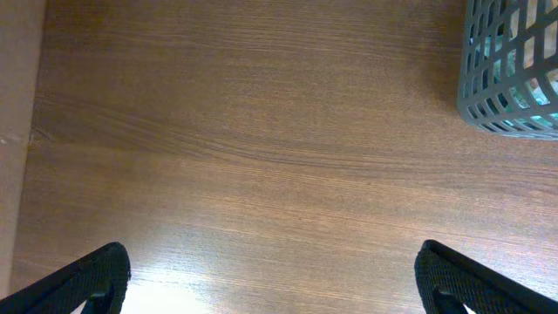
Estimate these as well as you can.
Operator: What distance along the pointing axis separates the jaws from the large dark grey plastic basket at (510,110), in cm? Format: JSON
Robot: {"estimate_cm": 18.0}
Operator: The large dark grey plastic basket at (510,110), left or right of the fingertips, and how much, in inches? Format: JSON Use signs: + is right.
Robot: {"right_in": 8.3}
